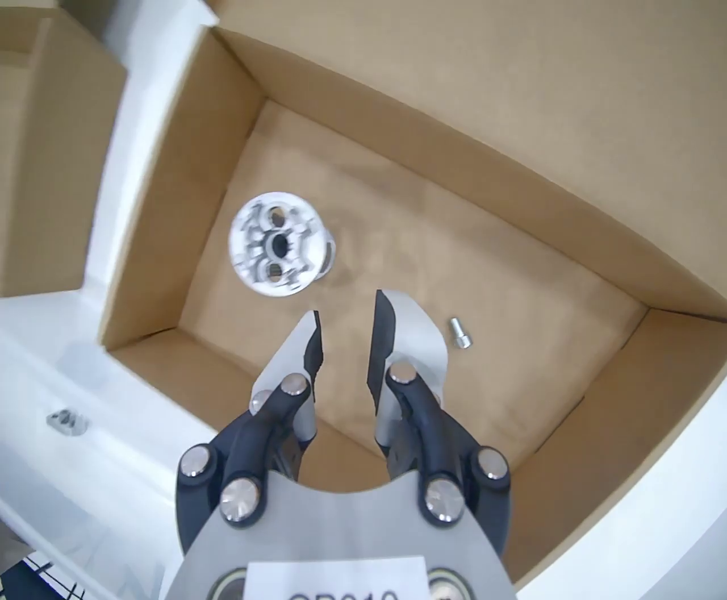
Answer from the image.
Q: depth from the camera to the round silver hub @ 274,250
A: From the lens, the round silver hub @ 274,250 is about 6.2 in away.
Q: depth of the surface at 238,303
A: From the lens, the surface at 238,303 is about 9.2 in away.
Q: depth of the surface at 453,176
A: From the lens, the surface at 453,176 is about 6.6 in away.
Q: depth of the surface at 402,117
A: From the lens, the surface at 402,117 is about 5.3 in away.
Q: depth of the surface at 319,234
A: From the lens, the surface at 319,234 is about 6.1 in away.
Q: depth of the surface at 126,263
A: From the lens, the surface at 126,263 is about 6.6 in away.
